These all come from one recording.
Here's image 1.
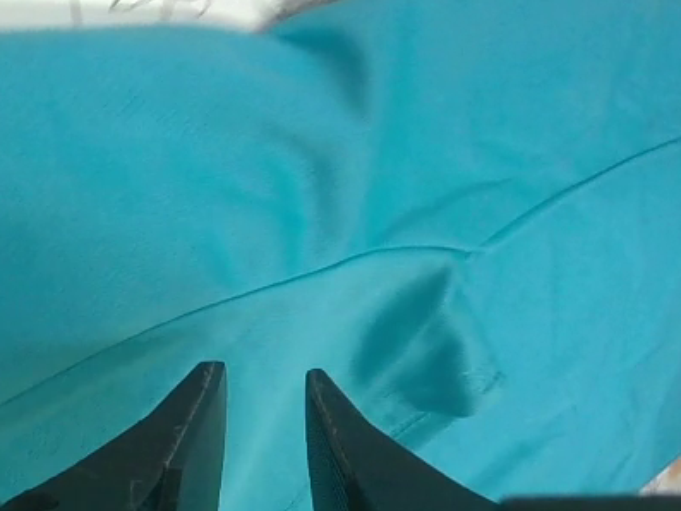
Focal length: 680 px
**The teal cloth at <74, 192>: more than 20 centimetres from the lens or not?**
no

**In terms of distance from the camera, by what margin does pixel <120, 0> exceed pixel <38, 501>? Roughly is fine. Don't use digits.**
eight centimetres

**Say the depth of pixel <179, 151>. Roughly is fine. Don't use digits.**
fourteen centimetres

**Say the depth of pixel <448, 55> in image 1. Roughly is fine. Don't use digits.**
twenty-one centimetres

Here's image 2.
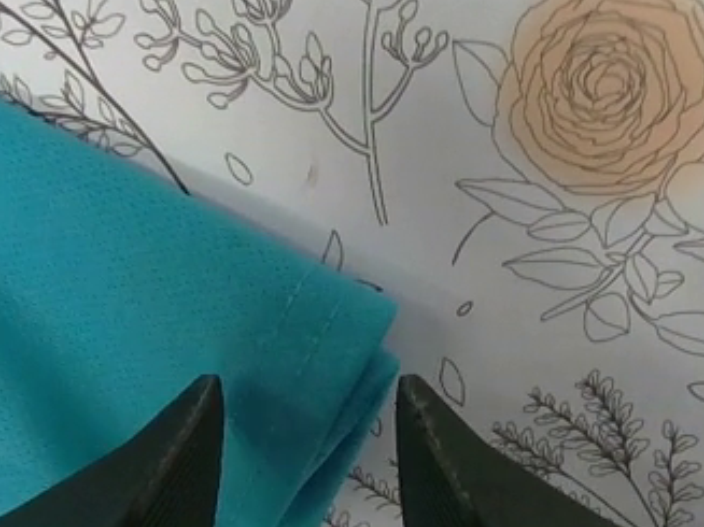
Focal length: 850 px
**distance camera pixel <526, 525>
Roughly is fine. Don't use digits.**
eight centimetres

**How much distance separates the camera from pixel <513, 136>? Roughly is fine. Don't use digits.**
fifteen centimetres

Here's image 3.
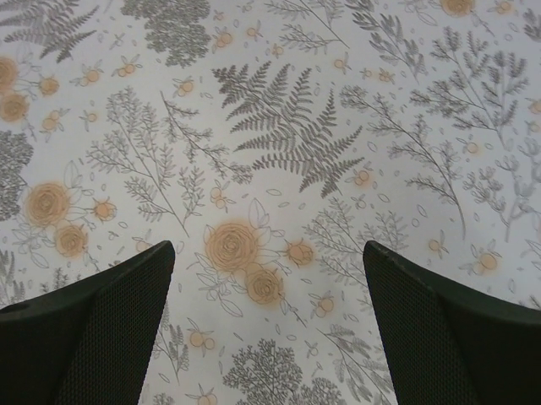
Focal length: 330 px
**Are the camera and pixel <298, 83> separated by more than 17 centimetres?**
yes

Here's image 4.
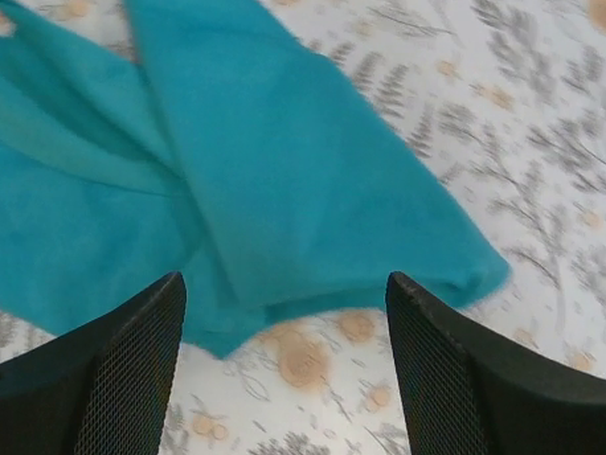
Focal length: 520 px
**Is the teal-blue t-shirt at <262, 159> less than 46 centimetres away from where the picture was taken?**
yes

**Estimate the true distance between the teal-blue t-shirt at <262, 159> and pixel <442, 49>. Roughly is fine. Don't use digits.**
sixteen centimetres

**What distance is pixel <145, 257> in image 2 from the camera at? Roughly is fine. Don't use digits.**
sixteen centimetres

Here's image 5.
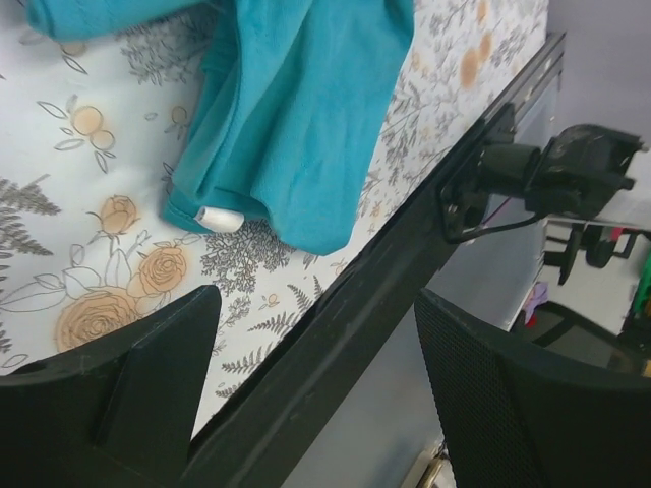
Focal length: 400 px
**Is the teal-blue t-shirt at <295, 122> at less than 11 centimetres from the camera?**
no

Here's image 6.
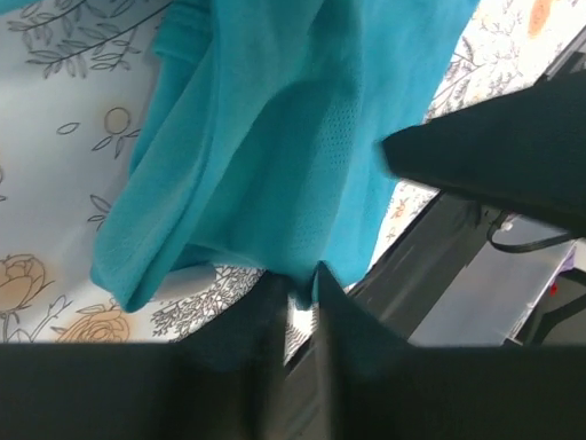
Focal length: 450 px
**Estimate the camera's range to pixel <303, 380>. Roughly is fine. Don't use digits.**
twenty-nine centimetres

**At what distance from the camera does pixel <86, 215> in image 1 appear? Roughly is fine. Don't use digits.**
thirteen centimetres

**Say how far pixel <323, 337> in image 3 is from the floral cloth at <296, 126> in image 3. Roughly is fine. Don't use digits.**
seventeen centimetres

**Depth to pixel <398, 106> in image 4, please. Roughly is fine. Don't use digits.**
thirty-three centimetres

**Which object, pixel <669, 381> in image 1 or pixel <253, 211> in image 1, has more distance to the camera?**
pixel <669, 381> in image 1

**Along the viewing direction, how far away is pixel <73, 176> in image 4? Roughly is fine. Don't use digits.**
twenty-seven centimetres

